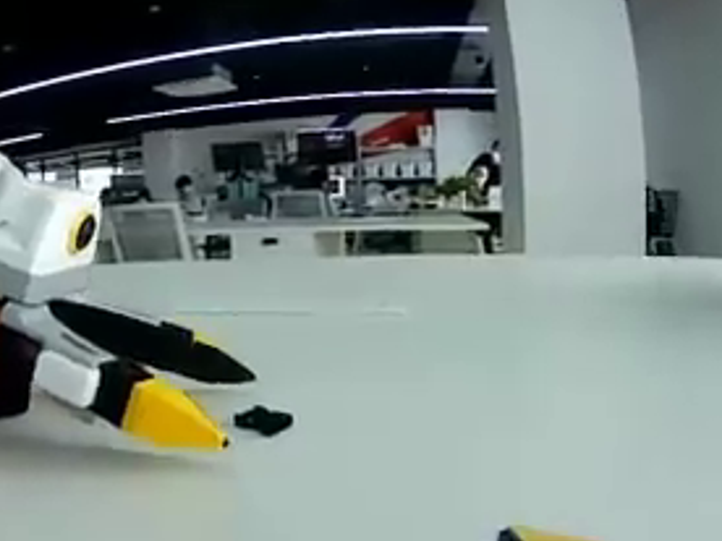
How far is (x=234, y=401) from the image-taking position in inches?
13.79

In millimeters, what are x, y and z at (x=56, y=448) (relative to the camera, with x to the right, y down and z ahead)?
(-166, 99, 261)

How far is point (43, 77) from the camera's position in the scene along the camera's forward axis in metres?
4.464

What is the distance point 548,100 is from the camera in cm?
276.2

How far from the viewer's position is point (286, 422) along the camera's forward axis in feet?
0.989

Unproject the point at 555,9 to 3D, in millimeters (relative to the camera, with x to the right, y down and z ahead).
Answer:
(1129, -1406, 2657)

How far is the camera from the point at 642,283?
81.3 centimetres

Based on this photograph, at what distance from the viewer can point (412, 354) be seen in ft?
1.504

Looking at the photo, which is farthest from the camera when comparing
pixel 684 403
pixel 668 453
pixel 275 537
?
pixel 684 403

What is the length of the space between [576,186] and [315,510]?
9.626 feet

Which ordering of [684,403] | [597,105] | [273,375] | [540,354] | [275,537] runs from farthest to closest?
[597,105], [540,354], [273,375], [684,403], [275,537]

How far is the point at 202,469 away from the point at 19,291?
0.449ft

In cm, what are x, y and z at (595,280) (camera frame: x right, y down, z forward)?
(38.5, 1.2, 84.6)

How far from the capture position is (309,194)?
456.0 cm

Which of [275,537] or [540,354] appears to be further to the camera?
[540,354]

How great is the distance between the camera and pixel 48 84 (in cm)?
441.8

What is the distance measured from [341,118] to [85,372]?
493.3 centimetres

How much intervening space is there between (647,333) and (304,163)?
4.631m

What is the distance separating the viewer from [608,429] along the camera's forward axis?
29.5 cm

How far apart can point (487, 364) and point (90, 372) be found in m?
0.298

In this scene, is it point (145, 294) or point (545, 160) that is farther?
point (545, 160)

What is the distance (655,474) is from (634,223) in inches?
117.69

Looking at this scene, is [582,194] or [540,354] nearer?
[540,354]
